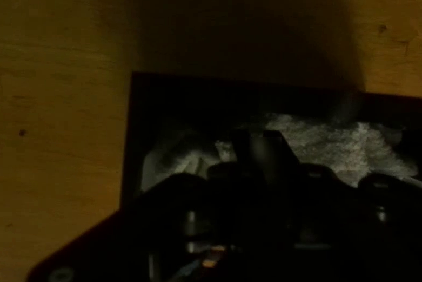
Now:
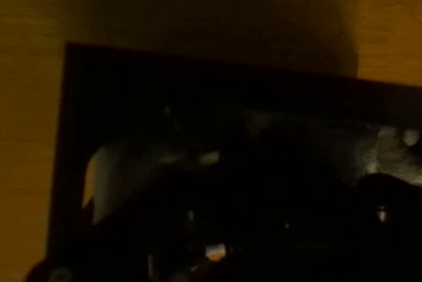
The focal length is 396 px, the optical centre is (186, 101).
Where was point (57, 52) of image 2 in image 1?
[107, 83]
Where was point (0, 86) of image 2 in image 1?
[58, 108]
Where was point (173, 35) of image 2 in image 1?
[207, 76]
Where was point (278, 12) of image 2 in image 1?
[299, 63]
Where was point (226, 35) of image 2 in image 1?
[252, 80]
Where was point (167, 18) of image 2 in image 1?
[203, 61]
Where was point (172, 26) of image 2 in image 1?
[206, 68]
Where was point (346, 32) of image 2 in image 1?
[359, 85]
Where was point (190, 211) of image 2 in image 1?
on the gripper
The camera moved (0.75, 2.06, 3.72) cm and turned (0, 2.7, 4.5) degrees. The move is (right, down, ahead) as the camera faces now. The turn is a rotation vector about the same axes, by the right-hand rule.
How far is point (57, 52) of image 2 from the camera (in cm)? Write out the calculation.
Same point in image 1: (107, 83)
Lens distortion: small
Without the rotation = (107, 83) rotated by (0, -2.7, -4.5) degrees = (86, 90)
Parallax in y = 90 - 52 = 38 px
Pixels from centre = 90 - 101 = -11 px
Depth = (focal length * move down - pixels from centre * move ahead) / parallax = (396 * 2.06 - (-11) * 3.72) / 38 = (815.76 - (-40.92)) / 38 = 856.68 / 38 = 22.5 cm
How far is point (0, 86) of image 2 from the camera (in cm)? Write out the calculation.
Same point in image 1: (58, 108)
Lens distortion: small
Without the rotation = (58, 108) rotated by (0, -2.7, -4.5) degrees = (38, 119)
Parallax in x = 38 - 0 = 38 px
Pixels from centre = 38 - 186 = -148 px
Depth = (focal length * move right - pixels from centre * move ahead) / parallax = (396 * 0.75 - (-148) * 3.72) / 38 = (297 - (-550.56)) / 38 = 847.56 / 38 = 22.3 cm
